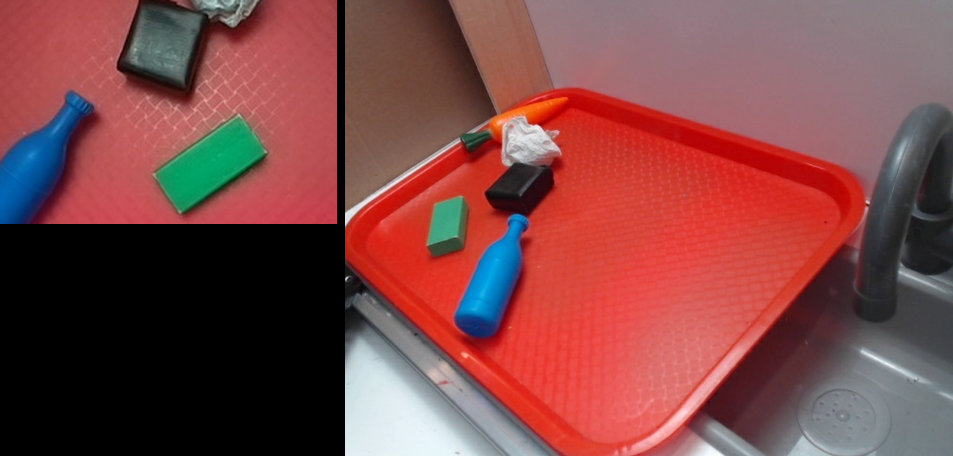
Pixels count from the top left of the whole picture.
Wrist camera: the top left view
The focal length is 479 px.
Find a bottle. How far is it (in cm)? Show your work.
Location: (20, 181)
Endpoints: (0, 162), (50, 197)
Span in the image = √((50 − 0)² + (197 − 162)²) = 61 px
True span ≈ 3.3 cm
Distance from the camera = focal length × true span ÷ span in the image = 479 × 3.3 ÷ 61 = 25.9 cm
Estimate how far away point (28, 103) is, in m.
0.29
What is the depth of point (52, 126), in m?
0.27
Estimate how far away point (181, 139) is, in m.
0.29
